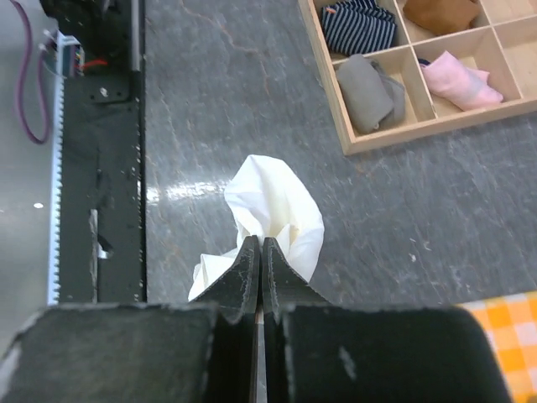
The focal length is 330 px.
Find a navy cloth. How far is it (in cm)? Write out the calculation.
Position in the image: (358, 27)
Edge pixels: (323, 32), (394, 20)
Span in the image = √((394 - 323)² + (32 - 20)²) = 72 px
Physical span ≈ 9.9 cm
Depth = focal length · physical span / span in the image = 330 · 9.9 / 72 = 45.4 cm
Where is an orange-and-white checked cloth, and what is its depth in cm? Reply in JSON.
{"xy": [508, 318], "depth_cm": 39.8}
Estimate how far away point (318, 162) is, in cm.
45.3
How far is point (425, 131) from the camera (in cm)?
43.1
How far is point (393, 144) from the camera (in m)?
0.45
